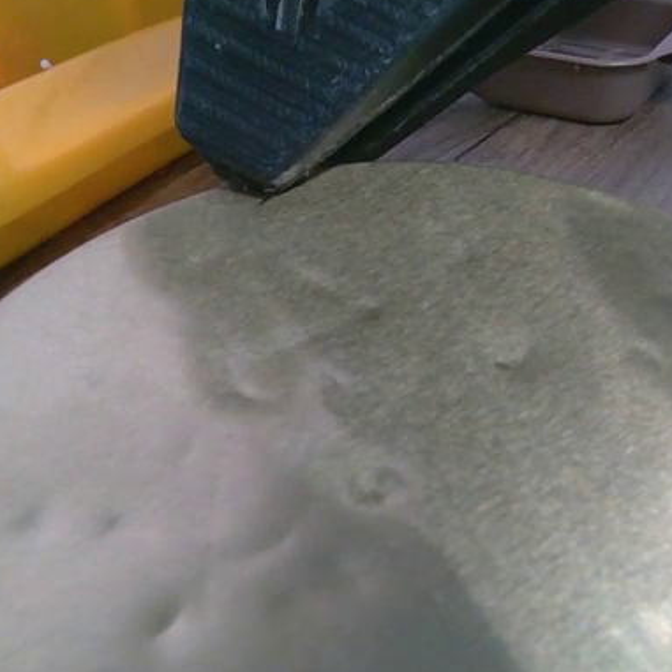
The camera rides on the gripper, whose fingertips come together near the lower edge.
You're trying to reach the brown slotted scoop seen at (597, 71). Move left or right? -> Horizontally, the brown slotted scoop seen at (597, 71) is offset from the gripper to the right.
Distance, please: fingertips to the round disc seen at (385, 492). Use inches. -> Measured from the fingertips, the round disc seen at (385, 492) is 2.1 inches away.
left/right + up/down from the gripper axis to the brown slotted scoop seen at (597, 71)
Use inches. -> To center the brown slotted scoop seen at (597, 71) on the tool axis, the gripper moves 2.8 inches right and 3.0 inches up.
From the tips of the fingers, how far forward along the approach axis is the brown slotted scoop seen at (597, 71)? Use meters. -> Counting only the direction the gripper points, the brown slotted scoop seen at (597, 71) is ahead of the jaw tips by 0.187 meters.
